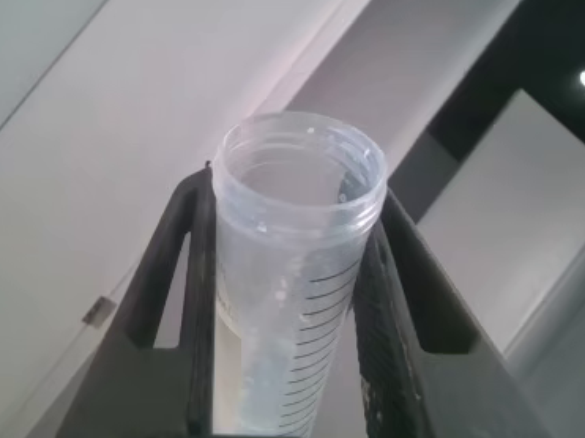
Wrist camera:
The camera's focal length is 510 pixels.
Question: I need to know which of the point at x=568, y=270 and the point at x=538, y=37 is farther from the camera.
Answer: the point at x=538, y=37

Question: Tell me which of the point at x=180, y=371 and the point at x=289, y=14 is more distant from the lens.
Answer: the point at x=289, y=14

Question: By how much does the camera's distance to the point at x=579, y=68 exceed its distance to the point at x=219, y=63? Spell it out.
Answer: one hundred seventy-five centimetres

